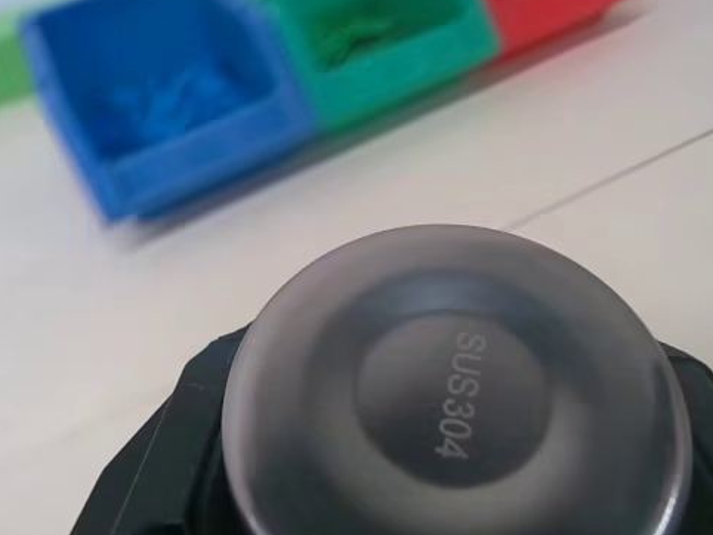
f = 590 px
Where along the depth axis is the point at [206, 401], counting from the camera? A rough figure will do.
0.07 m

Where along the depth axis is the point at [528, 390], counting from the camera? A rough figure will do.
0.06 m

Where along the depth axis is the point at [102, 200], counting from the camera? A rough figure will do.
0.30 m

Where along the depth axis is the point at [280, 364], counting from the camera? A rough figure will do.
0.06 m

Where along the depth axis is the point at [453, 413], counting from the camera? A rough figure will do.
0.06 m

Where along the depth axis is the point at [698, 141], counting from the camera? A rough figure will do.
0.30 m

